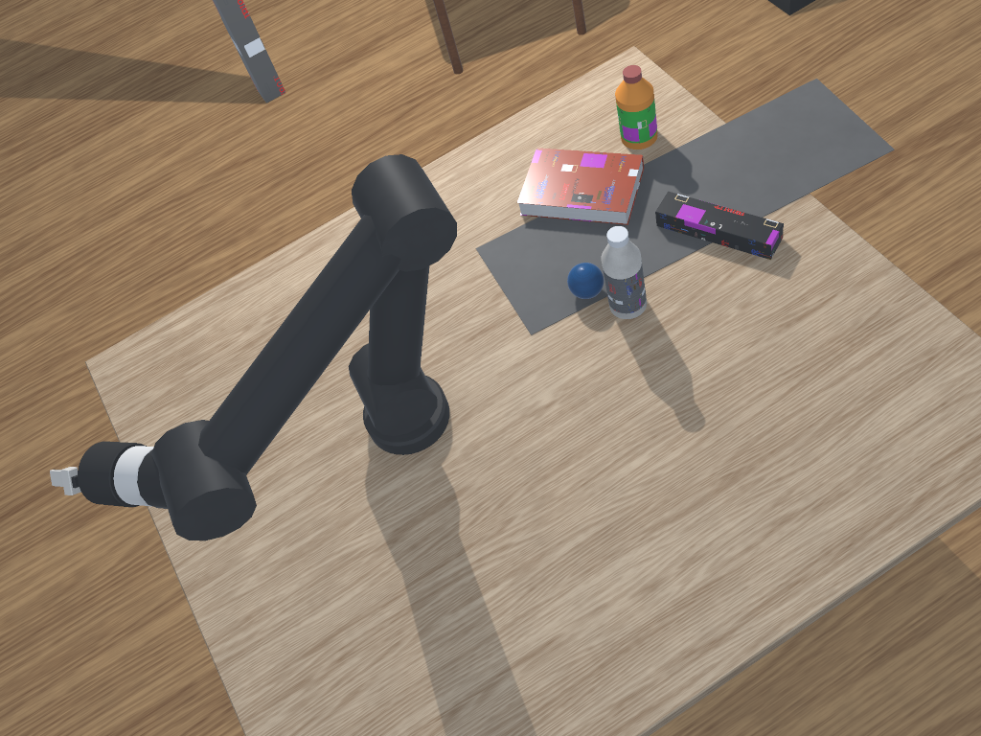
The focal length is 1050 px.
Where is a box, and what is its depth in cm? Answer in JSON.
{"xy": [719, 225], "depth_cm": 162.6}
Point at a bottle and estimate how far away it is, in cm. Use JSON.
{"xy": [636, 109], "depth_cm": 172.5}
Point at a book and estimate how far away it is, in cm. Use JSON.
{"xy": [581, 186], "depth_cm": 173.4}
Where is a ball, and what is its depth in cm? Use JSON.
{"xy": [585, 281], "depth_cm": 160.0}
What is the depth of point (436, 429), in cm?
153.5
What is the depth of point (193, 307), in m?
1.805
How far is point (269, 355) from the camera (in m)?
1.226
